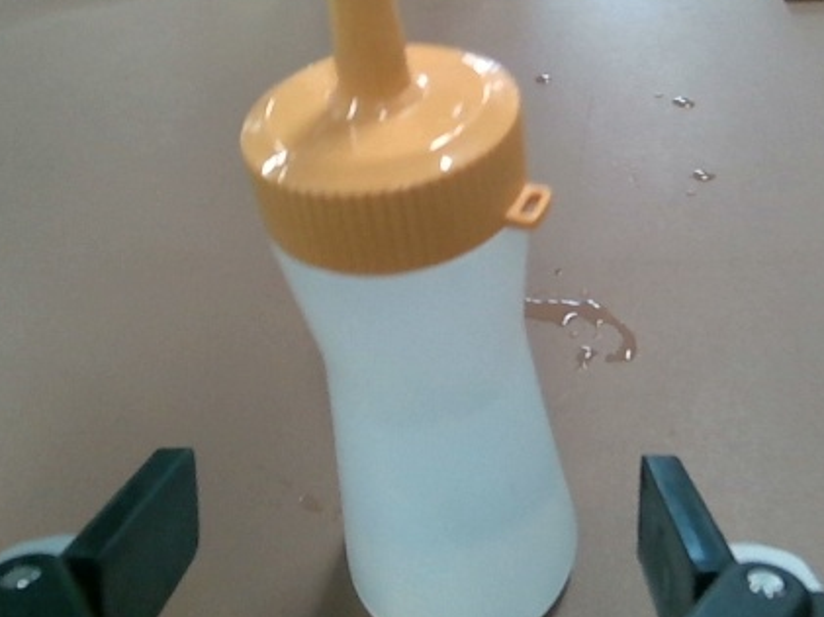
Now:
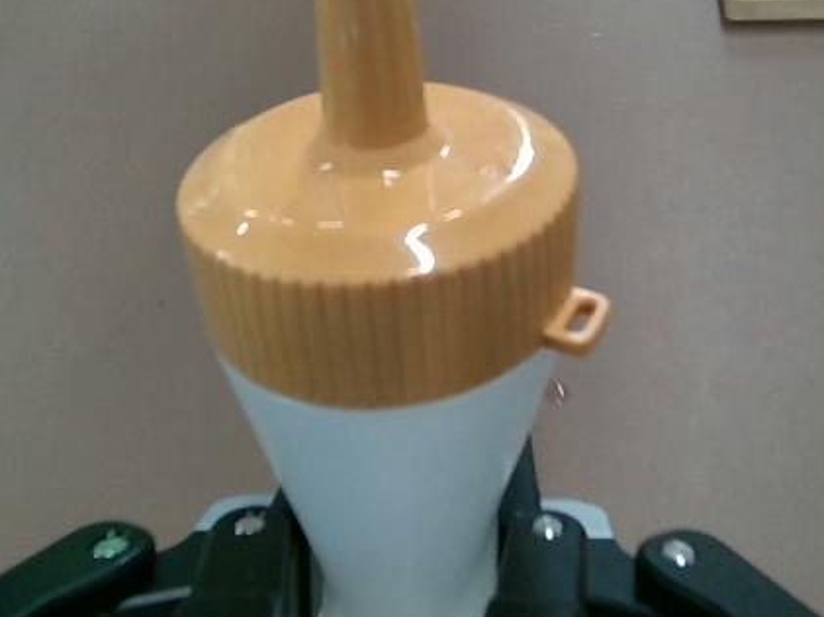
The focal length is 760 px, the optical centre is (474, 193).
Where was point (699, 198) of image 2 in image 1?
[791, 78]
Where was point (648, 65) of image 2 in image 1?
[731, 19]
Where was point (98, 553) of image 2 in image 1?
on the gripper
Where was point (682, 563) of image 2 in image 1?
on the gripper
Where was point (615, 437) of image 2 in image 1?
[759, 197]
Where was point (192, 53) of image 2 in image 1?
hidden
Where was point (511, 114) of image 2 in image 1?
moved
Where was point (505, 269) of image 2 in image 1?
moved
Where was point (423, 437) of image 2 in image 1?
moved
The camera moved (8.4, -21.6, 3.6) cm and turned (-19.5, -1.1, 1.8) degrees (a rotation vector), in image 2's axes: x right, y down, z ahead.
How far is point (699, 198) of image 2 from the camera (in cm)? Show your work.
Match in image 1: (791, 78)
Lens distortion: small
With the camera's turn undone = (791, 78) rotated by (19.5, 1.1, -1.8) degrees = (840, -228)
Parallax in y = -228 - 198 = -426 px
Pixels from centre = -228 - 193 = -421 px
Depth = (focal length * move down - pixels from centre * move ahead) / parallax = (760 * (-21.6) - (-421) * 3.6) / (-426) = (-16416 - (-1515.6)) / (-426) = -14900.4 / (-426) = 35.0 cm
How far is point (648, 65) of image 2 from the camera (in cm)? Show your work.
Match in image 1: (731, 19)
Lens distortion: small
With the camera's turn undone = (731, 19) rotated by (19.5, 1.1, -1.8) degrees = (778, -302)
Parallax in y = -302 - 65 = -367 px
Pixels from centre = -302 - 193 = -495 px
Depth = (focal length * move down - pixels from centre * move ahead) / parallax = (760 * (-21.6) - (-495) * 3.6) / (-367) = (-16416 - (-1782)) / (-367) = -14634 / (-367) = 39.9 cm
